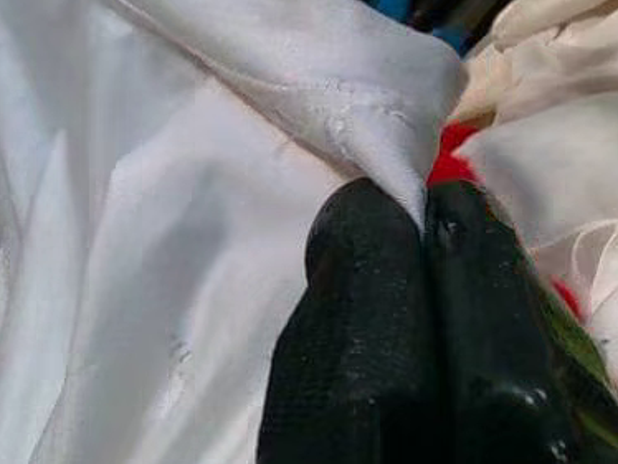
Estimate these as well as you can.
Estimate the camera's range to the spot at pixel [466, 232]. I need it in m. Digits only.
0.073
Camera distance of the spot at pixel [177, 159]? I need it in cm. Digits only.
12.8
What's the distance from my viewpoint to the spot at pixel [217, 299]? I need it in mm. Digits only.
117
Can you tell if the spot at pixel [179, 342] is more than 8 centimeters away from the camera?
Yes
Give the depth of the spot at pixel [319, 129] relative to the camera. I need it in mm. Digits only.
97
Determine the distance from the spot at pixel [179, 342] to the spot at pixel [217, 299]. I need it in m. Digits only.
0.010
